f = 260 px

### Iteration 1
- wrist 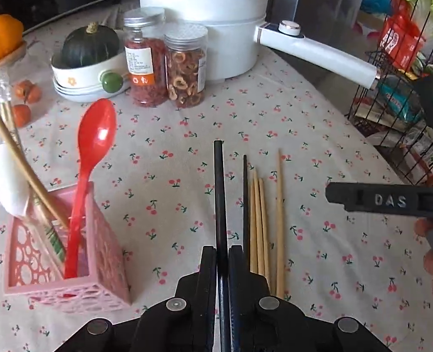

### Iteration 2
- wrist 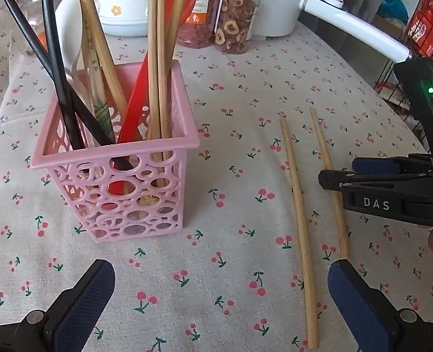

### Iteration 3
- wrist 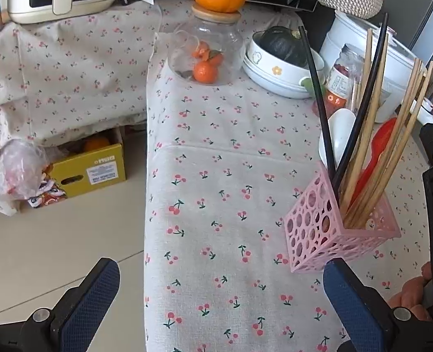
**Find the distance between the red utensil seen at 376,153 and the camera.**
8 inches.

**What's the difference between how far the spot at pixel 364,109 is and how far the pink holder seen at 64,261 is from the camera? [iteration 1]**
13 inches.

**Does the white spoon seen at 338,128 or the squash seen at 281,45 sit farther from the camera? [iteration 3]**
The squash.

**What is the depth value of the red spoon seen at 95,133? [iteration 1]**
6 inches.

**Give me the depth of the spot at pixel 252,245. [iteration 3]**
10 inches.

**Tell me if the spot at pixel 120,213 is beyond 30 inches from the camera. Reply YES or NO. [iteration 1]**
NO.

